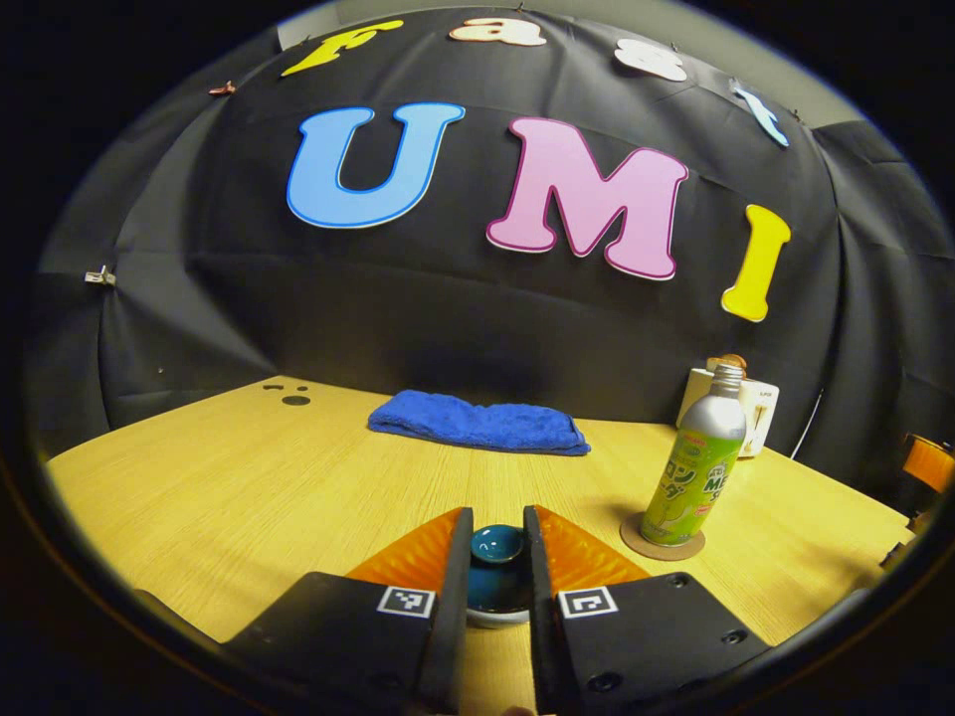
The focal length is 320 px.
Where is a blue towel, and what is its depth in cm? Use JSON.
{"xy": [515, 429], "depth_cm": 52.2}
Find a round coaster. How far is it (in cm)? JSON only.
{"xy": [631, 528], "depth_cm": 26.6}
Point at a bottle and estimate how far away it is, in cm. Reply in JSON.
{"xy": [701, 458], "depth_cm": 21.1}
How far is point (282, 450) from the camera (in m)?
0.317
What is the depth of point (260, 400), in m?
0.465
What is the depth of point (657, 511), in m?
0.240
